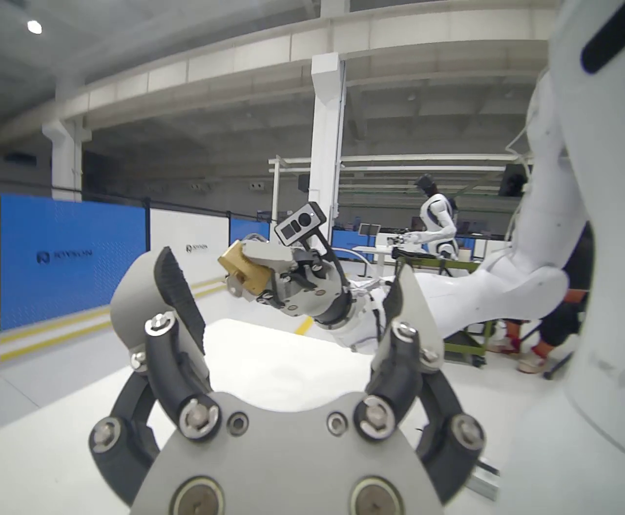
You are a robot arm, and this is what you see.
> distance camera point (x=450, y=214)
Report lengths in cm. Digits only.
223.4
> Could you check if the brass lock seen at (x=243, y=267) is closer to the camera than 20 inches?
yes
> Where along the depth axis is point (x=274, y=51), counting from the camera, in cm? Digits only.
630.3
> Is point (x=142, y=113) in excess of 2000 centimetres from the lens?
no
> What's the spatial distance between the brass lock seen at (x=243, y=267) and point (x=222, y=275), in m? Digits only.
3.716
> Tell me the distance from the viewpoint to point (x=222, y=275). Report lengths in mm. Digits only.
3737
